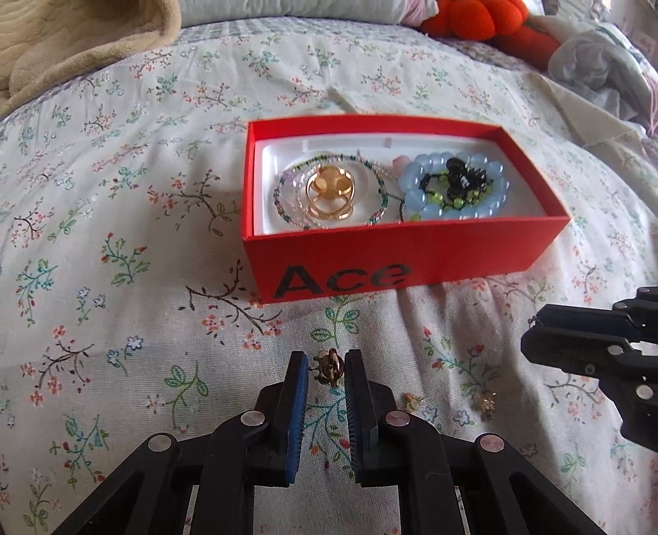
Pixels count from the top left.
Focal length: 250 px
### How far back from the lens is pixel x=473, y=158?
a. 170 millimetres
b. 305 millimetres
a.

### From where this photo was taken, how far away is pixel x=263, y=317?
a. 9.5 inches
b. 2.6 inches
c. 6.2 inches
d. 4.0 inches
c.

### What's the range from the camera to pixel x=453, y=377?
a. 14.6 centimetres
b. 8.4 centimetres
a.

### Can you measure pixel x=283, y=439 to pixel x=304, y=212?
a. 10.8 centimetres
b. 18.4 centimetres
a.

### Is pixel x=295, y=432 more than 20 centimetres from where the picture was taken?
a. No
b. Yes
a.

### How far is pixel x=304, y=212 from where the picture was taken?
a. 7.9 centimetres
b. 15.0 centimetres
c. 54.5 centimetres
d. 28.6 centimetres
b.

